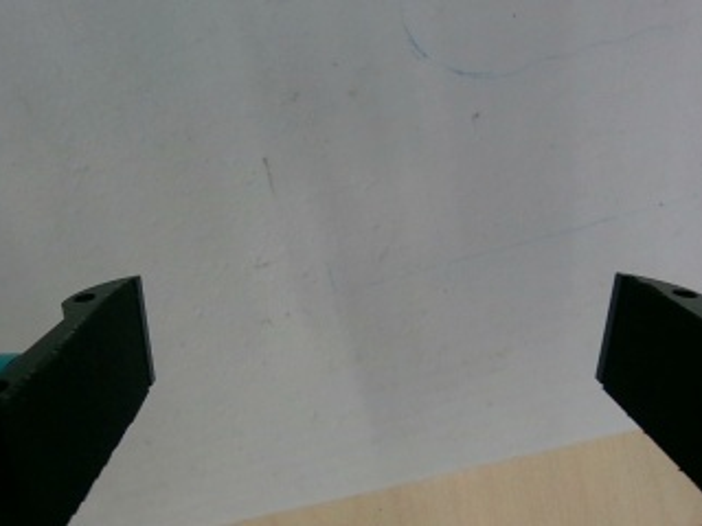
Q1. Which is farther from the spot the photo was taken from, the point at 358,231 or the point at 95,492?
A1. point at 95,492

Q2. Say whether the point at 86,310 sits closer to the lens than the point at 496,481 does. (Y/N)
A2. Y

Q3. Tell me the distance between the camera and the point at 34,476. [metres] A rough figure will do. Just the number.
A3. 0.06

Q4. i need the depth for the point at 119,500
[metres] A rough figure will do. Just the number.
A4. 0.24

